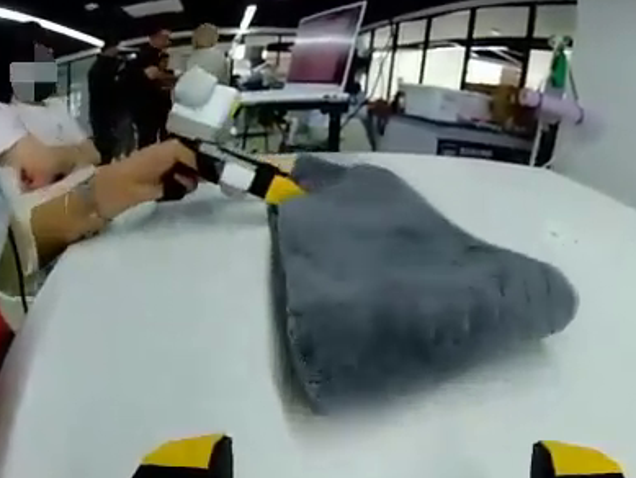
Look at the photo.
pixel (510, 202) camera distance (metres):
0.510
depth of pixel (116, 383) (metres):
0.162
nearer item, pixel (515, 112) vs pixel (172, 285):
pixel (172, 285)
pixel (466, 59) z distance from camera (metres):
3.871
